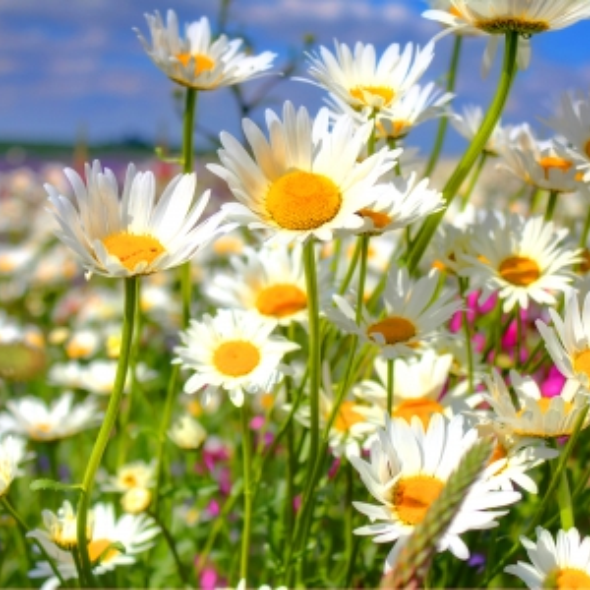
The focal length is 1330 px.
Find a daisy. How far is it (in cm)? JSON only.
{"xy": [301, 176], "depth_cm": 34.1}
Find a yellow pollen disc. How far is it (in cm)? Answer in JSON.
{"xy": [303, 201], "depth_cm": 33.1}
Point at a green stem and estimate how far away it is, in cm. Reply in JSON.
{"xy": [471, 150], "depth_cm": 35.8}
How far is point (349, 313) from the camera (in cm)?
36.4
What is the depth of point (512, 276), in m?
0.400
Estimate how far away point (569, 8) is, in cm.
34.8
